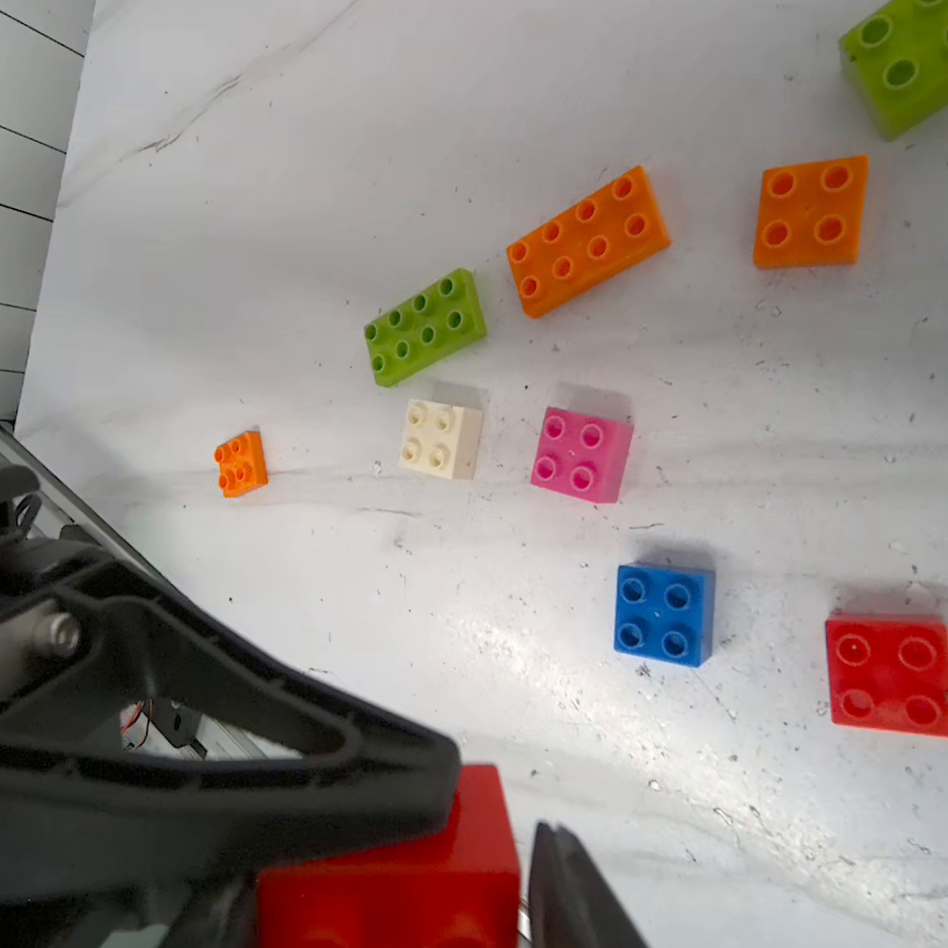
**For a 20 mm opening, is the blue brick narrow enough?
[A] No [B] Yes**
A

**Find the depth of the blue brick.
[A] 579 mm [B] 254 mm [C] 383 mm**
B

